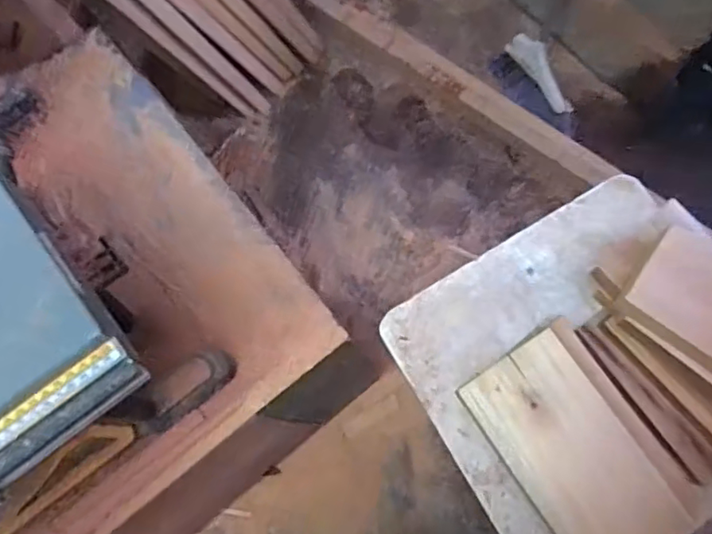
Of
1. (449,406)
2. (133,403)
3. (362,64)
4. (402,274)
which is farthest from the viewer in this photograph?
(362,64)

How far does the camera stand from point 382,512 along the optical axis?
1.24 metres

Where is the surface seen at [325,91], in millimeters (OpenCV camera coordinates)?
(-75, -478, 1569)

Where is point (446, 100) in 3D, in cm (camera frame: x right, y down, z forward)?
(24.1, -43.7, 146.7)

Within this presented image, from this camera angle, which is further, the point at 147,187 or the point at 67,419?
the point at 147,187

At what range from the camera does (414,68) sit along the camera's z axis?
1.48 metres

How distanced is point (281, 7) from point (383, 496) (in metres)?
1.15

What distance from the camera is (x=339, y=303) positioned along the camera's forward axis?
1358mm

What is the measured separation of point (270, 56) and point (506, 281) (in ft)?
2.92

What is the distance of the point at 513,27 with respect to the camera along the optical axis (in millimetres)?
1571

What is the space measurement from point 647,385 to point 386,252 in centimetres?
73.4

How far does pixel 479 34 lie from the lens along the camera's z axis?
1599 millimetres

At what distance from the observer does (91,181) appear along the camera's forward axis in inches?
34.78

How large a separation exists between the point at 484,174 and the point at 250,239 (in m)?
0.79

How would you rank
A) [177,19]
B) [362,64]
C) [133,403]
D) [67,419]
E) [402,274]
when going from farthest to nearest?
[362,64] > [402,274] > [177,19] > [133,403] > [67,419]

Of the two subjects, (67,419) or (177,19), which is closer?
(67,419)

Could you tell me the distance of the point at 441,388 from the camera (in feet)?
2.82

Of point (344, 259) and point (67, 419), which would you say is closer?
point (67, 419)

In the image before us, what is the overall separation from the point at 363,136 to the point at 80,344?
115.0cm

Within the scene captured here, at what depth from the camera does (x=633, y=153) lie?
4.561ft

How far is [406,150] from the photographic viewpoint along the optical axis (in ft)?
4.80

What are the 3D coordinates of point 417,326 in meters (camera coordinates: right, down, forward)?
(0.098, 0.093, 0.885)

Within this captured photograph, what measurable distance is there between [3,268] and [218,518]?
95.1 cm
